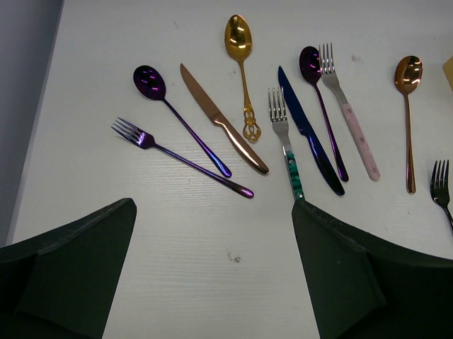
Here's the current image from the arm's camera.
- When the dark blue handle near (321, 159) is dragged toward the photo's centre, which side of it trails, right or left?
- Right
- To centre the dark blue handle in the next shot, should the wrist yaw left or right?
- Right
